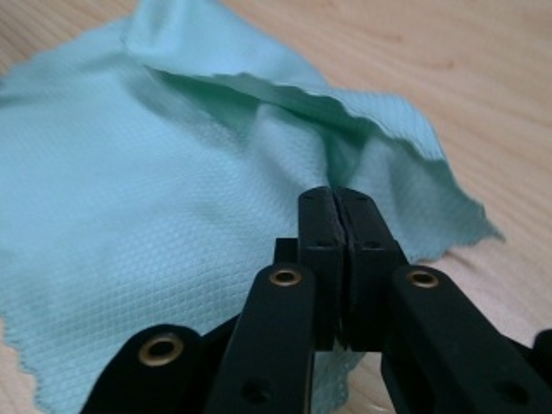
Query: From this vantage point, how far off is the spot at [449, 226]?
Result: about 133 mm
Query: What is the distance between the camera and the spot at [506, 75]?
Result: about 183 mm
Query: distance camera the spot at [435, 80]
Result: about 186 mm
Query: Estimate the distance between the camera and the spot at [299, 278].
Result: about 71 mm
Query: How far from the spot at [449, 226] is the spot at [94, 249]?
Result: about 133 mm
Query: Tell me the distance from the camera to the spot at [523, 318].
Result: about 128 mm
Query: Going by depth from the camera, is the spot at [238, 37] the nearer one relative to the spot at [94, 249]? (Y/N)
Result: N
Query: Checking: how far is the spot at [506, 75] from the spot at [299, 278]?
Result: about 179 mm
